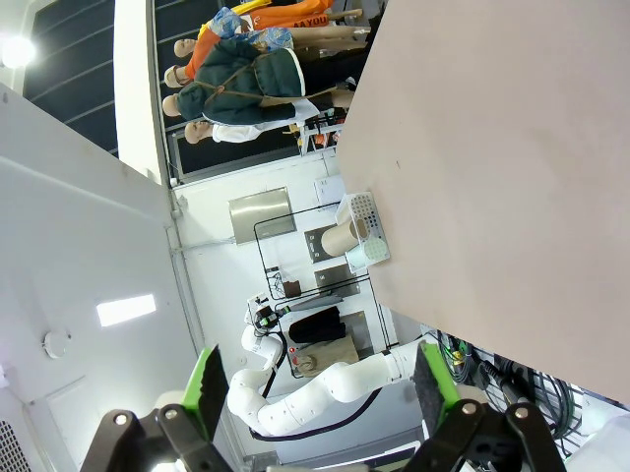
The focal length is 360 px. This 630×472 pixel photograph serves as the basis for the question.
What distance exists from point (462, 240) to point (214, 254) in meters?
4.080

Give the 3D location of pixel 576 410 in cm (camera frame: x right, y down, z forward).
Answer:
(45.9, 28.6, 46.9)

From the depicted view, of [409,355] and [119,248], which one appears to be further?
[119,248]

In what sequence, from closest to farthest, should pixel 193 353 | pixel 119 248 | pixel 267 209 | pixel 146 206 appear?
pixel 119 248, pixel 146 206, pixel 193 353, pixel 267 209

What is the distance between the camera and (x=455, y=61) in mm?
391

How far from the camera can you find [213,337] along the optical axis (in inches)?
167.40

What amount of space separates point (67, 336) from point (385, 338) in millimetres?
3605

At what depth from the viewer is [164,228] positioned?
4.020m

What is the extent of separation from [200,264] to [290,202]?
4.490 ft

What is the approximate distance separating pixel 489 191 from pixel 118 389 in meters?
2.606

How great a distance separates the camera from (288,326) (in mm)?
4307

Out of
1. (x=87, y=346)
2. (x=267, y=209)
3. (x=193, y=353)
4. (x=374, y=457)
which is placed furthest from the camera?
(x=267, y=209)

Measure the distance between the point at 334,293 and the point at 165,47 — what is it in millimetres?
4145

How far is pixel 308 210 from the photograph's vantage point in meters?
4.396

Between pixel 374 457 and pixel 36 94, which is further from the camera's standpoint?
pixel 36 94

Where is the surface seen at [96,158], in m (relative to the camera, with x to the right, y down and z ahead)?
(-1.822, -0.751, 2.504)

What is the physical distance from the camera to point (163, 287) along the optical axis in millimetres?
3587

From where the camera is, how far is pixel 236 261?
4.327 meters

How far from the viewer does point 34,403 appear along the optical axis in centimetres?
126.3

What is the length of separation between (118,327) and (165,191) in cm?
228.8

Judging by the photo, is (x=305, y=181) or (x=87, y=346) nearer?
(x=87, y=346)

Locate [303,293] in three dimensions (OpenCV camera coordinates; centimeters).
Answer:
(-16.8, 53.7, 434.4)

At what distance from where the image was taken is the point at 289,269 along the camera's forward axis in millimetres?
4354
